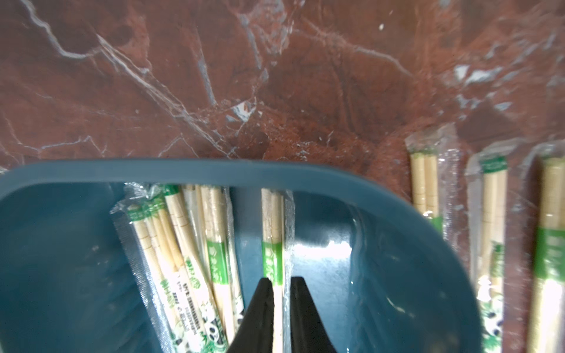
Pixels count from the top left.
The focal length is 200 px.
Depth to point <72, 341>, please. No need to be exact. Answer in a sentence.
Answer:
Point <72, 341> lies at roughly 0.10 m from the camera.
Depth to point <429, 148>, please. No need to be exact. Answer in a sentence.
Answer:
Point <429, 148> lies at roughly 0.10 m from the camera.
Depth to point <489, 96>, please. No need to be exact. Answer in a sentence.
Answer:
Point <489, 96> lies at roughly 0.09 m from the camera.
Depth to point <55, 146>, please. No need to be exact. Answer in a sentence.
Answer:
Point <55, 146> lies at roughly 0.13 m from the camera.
